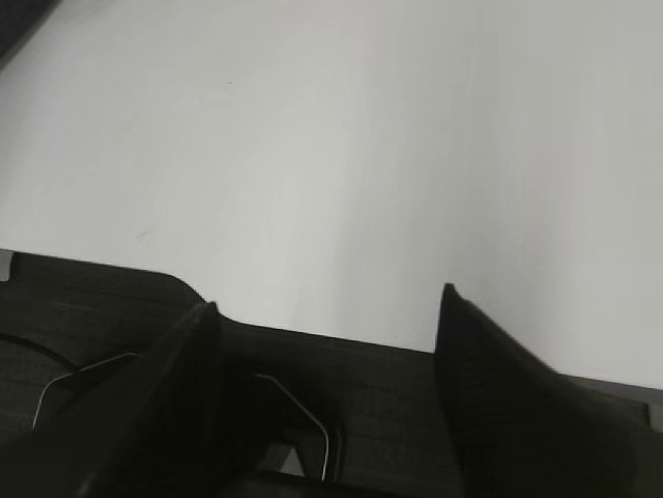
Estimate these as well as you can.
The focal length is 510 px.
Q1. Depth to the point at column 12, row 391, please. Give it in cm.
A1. approx. 101.3 cm

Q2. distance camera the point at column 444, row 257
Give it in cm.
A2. approx. 33.7 cm

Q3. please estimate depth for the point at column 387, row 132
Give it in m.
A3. approx. 0.358 m

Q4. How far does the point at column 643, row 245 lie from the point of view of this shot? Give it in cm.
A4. approx. 33.2 cm

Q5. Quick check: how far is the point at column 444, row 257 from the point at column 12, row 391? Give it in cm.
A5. approx. 102.4 cm

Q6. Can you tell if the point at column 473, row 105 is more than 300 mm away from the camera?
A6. yes

